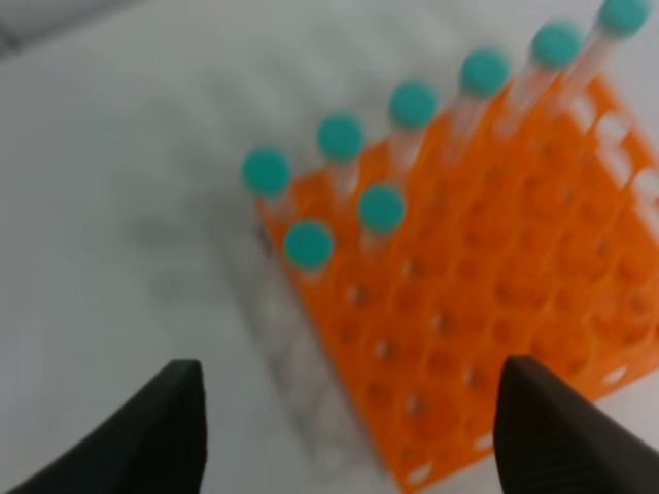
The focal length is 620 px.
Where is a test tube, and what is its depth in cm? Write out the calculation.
Pixel: (266, 165)
Endpoints: (247, 187), (290, 181)
Span in pixels = sqrt((290 - 247)^2 + (187 - 181)^2) = 43 px
Real span: about 1.9 cm
Depth = focal length * real span / span in pixels = 620 * 1.9 / 43 = 27.4 cm
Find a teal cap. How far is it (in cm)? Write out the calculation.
Pixel: (381, 203)
Endpoints: (382, 185), (382, 233)
Span in pixels = 233 - 185 = 48 px
Real span: about 2.2 cm
Depth = focal length * real span / span in pixels = 620 * 2.2 / 48 = 28.4 cm
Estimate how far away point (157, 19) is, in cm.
43.7
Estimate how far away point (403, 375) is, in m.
0.338
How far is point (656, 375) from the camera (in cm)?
37.2
